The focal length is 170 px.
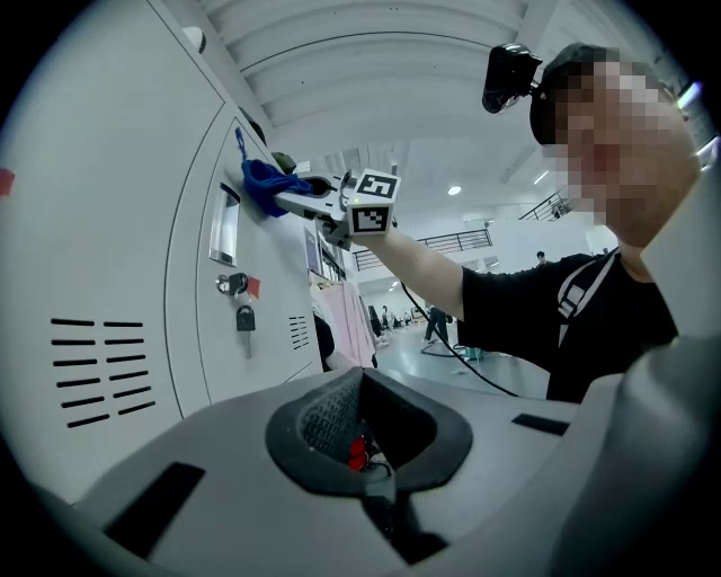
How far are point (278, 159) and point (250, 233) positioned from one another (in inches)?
9.77

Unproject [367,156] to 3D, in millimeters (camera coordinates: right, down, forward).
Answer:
(161, -3162, 3501)

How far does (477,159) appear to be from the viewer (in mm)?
3565

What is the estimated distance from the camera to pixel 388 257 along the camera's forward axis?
1.014ft

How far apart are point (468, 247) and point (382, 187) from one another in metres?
6.995

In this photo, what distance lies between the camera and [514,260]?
480.7 centimetres

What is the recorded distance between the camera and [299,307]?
0.342 metres

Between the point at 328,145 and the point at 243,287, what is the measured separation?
1.378 m

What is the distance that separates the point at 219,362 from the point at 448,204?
22.906ft

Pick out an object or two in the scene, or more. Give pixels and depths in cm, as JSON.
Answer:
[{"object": "cloth", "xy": [265, 182], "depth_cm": 20.5}]

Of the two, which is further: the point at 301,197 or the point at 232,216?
the point at 301,197

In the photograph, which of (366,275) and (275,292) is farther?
(366,275)

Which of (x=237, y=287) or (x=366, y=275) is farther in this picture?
(x=366, y=275)

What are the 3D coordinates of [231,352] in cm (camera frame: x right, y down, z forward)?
(-13.7, 6.9, 14.8)

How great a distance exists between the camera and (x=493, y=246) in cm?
544.0

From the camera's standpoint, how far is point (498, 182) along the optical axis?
4264 millimetres

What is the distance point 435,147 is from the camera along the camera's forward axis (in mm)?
3341

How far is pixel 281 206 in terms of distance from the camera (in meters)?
0.238
